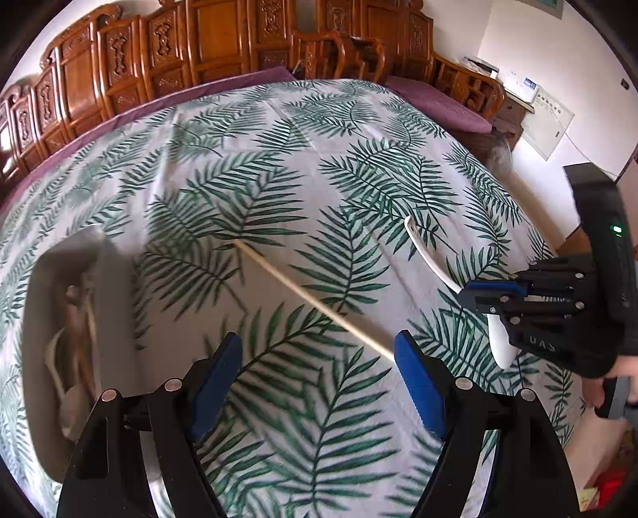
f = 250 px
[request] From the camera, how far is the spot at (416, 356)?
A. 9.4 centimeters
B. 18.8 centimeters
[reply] A
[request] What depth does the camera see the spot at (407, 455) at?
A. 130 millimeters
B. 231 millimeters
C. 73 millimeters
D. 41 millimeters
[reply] A
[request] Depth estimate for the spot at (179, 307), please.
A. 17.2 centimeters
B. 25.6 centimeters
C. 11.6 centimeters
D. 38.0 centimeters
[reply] A
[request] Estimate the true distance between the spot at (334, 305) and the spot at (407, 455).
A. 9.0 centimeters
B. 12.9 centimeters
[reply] B
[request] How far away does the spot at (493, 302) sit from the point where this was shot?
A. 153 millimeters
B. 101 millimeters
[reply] A
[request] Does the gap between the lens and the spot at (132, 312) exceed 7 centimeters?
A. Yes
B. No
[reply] A
